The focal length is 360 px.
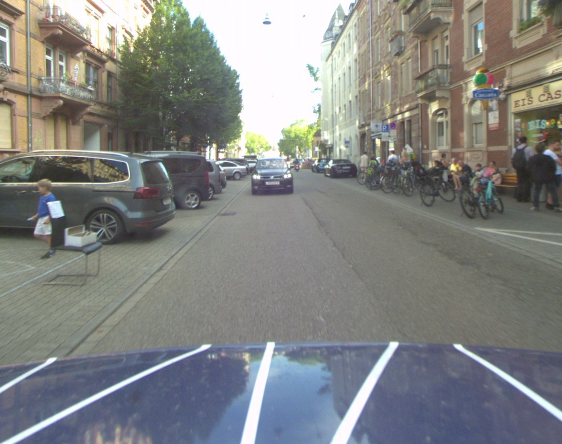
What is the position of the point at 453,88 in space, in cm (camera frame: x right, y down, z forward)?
(759, -592, 1550)

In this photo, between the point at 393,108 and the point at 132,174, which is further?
the point at 393,108

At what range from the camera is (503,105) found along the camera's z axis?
1240 centimetres

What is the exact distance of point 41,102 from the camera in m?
17.4

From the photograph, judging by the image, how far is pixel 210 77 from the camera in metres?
22.5

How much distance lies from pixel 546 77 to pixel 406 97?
1105cm

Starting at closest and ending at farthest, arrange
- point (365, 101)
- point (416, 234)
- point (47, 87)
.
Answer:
point (416, 234) < point (47, 87) < point (365, 101)

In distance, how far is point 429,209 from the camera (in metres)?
10.5

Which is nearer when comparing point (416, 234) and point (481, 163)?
point (416, 234)

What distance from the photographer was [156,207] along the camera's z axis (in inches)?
268

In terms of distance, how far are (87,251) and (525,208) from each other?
36.2 feet

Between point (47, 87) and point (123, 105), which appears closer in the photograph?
point (47, 87)

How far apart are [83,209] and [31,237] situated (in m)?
1.04

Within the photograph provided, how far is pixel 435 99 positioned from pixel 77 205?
55.2ft

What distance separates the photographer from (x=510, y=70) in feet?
38.6

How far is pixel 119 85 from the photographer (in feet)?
74.4

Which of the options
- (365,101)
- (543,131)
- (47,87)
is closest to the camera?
(543,131)

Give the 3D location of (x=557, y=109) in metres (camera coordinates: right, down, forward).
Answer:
(7.76, -3.21, 10.04)

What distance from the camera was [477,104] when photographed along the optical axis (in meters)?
14.3

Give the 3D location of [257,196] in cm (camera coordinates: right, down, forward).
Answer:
(-106, -124, 1618)

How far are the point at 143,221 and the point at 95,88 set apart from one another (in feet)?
72.2

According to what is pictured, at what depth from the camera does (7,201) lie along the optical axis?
645cm

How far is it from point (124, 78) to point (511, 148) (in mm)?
26104
